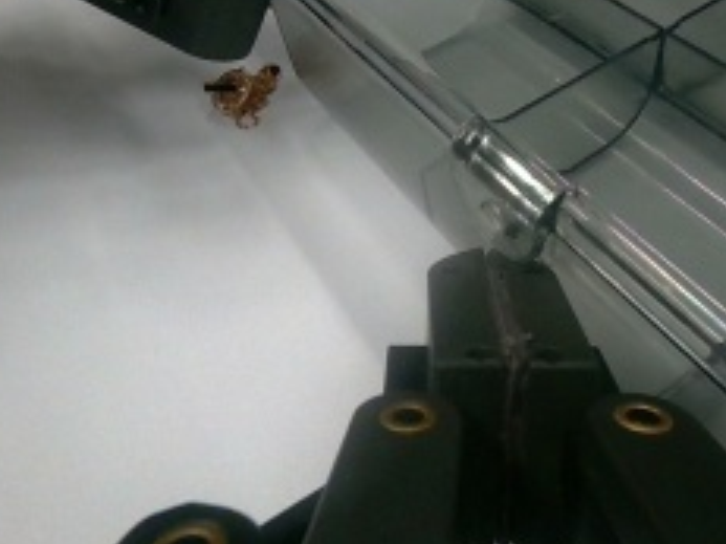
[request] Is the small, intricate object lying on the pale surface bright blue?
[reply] No, it's brown.
[request] Estimate the camera's range to the box @ column 724, row 139.
[reply] 0.142 meters
[request] Checking: how far is point column 583, row 353 from my camera right now?
[reply] 0.074 meters
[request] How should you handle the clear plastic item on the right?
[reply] Grip it gently by a solid edge so the clear plastic doesn't crack.
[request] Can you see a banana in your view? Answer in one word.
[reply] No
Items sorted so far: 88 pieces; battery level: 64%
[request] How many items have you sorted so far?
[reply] I have sorted 88 pieces so far.
